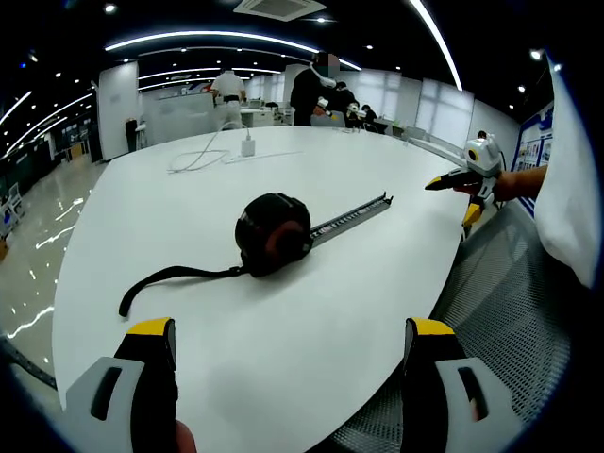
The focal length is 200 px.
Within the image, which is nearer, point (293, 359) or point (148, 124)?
point (293, 359)

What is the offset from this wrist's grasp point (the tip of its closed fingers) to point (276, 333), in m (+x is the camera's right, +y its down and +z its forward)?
(-0.024, 0.041, 0.056)

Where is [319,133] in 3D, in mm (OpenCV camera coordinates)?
(138, -592, 1138)

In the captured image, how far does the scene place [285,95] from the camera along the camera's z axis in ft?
17.519

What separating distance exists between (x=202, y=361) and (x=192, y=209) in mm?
270

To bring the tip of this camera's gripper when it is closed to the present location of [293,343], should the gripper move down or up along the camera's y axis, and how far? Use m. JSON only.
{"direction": "down", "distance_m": 0.048}

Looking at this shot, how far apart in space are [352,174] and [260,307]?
47.3 centimetres

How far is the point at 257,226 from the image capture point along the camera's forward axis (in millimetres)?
192

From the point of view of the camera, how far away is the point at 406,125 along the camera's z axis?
437.2 centimetres

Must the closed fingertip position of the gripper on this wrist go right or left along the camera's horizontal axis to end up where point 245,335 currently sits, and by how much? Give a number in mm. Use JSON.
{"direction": "left", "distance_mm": 52}

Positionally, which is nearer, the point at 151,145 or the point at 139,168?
the point at 139,168

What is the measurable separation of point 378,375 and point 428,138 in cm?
570.8

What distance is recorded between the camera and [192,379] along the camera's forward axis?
4.66 inches

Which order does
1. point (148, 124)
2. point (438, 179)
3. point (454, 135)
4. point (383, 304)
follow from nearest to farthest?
point (383, 304) < point (438, 179) < point (148, 124) < point (454, 135)

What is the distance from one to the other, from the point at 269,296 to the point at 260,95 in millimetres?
7004

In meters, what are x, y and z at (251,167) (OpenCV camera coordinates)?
(-0.125, -0.168, 0.519)

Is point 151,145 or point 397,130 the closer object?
point 151,145

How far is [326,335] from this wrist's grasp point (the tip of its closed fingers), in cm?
7.8

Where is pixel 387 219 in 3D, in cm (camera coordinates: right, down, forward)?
(17.6, -1.8, 36.2)

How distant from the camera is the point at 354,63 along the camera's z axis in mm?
4284

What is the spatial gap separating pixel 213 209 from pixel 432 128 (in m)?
5.788

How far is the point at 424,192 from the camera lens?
1.695ft

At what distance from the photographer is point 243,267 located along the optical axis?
9.00 inches

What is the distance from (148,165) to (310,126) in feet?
3.992

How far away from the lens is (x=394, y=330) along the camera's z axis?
0.581 feet

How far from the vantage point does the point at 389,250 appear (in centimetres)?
28.7

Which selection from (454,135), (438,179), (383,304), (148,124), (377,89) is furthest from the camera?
(377,89)
